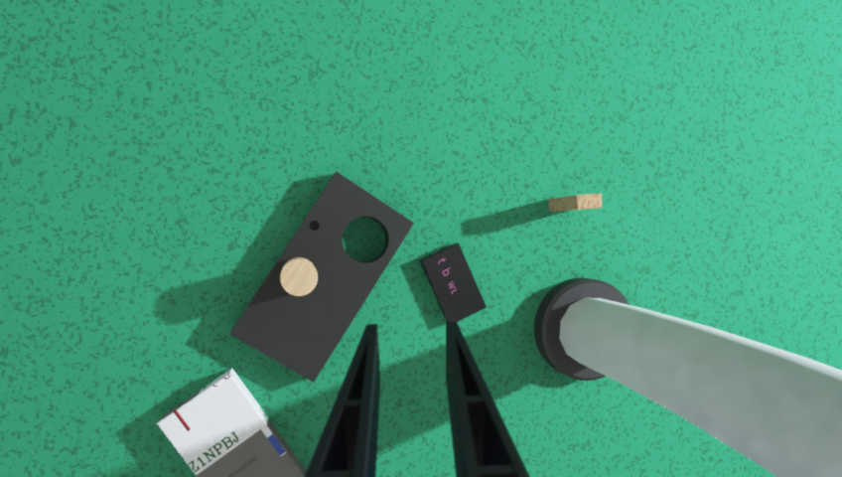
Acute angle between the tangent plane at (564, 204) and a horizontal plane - 90°
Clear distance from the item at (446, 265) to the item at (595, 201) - 9 cm
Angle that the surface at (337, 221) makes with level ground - 0°
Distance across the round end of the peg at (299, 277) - 3 cm
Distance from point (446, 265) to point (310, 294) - 12 cm
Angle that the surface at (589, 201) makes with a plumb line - 90°
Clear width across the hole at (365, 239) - 4 cm
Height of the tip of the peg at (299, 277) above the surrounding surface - 3 cm
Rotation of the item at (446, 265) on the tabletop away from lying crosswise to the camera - 66°
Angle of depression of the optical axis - 77°
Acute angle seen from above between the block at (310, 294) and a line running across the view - 57°
